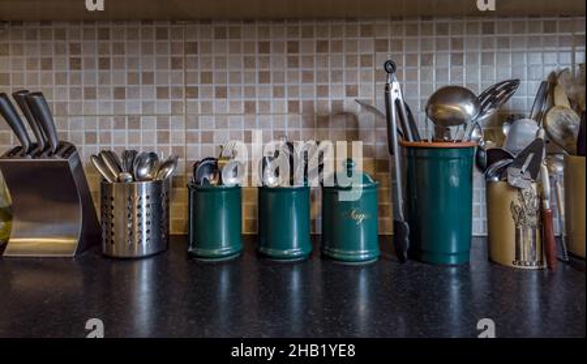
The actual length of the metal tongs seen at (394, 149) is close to 31.0 centimeters.
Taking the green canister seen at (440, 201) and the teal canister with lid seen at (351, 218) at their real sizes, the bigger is the green canister.
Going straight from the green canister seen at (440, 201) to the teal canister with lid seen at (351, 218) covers 13.7 centimeters.
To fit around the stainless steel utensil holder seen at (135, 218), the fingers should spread 11.1 centimeters.
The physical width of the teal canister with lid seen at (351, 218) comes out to 8.4 centimeters.
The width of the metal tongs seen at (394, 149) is 4.7 centimeters.
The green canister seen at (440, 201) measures 9.9 centimeters across.
